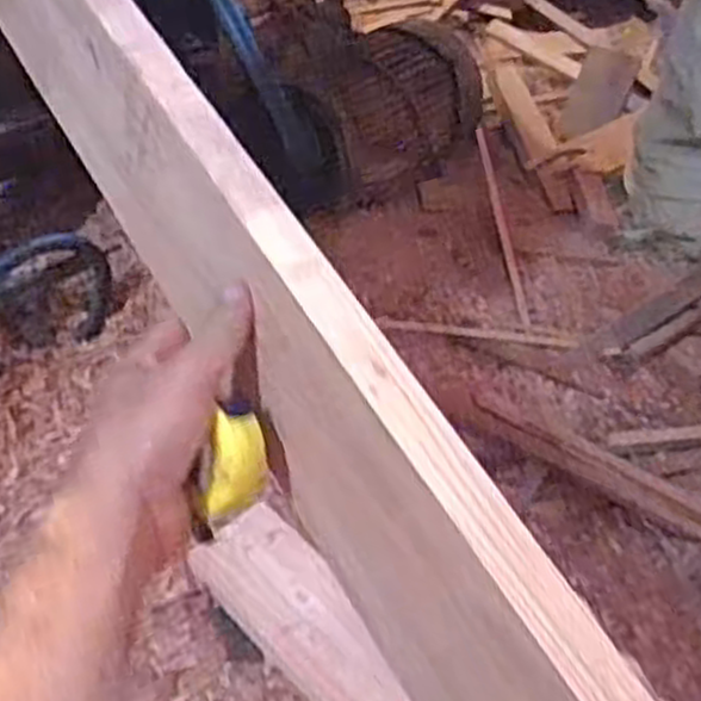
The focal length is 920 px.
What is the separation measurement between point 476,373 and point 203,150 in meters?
0.774

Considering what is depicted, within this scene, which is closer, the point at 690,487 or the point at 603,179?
the point at 690,487

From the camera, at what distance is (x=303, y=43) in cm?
127.1

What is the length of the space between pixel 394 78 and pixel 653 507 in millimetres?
682

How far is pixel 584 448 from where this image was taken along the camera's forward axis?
3.660ft

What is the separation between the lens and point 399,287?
1.285 metres

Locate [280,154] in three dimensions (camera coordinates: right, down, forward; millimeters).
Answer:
(-98, -277, 1286)

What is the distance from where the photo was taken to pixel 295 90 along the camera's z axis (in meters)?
1.275

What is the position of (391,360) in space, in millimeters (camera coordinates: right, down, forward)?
(19, 3, 422)

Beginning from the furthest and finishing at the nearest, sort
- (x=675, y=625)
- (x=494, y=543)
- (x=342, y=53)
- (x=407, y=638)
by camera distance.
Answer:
(x=342, y=53), (x=675, y=625), (x=407, y=638), (x=494, y=543)

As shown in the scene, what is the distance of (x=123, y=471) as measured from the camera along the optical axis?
428mm

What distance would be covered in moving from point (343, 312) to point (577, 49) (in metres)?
1.377

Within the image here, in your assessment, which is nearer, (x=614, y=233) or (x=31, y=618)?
(x=31, y=618)

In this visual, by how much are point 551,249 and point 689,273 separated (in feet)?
0.665

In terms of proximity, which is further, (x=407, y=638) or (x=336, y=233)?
(x=336, y=233)

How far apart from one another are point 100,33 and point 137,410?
23.3 centimetres

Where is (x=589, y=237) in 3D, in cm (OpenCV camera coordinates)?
(35.8, -16.9, 134.8)

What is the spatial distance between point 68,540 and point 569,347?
88.6cm

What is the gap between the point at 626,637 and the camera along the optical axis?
1.008 metres

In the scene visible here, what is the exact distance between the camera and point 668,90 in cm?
125.7

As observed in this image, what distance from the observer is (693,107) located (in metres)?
1.213

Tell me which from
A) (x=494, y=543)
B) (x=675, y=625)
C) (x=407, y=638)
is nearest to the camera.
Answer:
(x=494, y=543)

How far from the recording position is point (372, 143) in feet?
4.322
